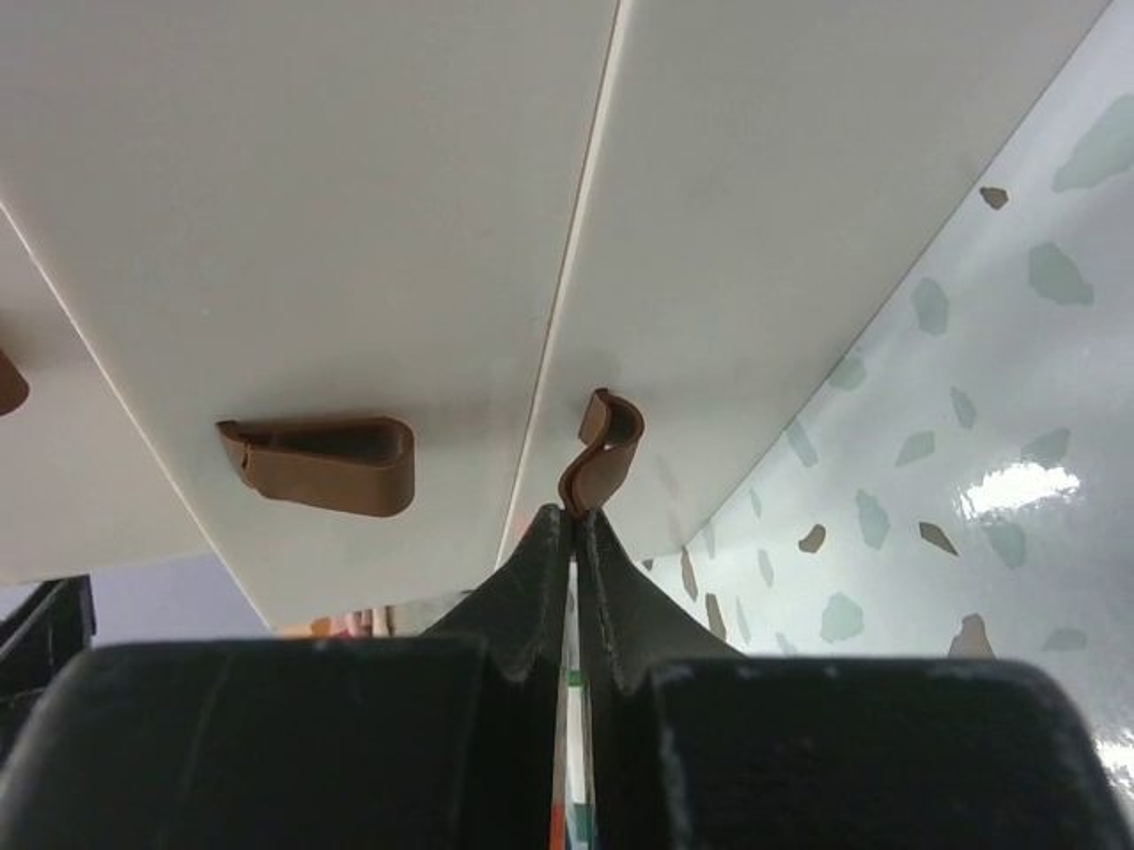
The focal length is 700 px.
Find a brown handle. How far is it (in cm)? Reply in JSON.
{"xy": [337, 464], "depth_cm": 13.2}
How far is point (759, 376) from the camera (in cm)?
16.7
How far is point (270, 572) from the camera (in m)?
0.192
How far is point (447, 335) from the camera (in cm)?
12.5
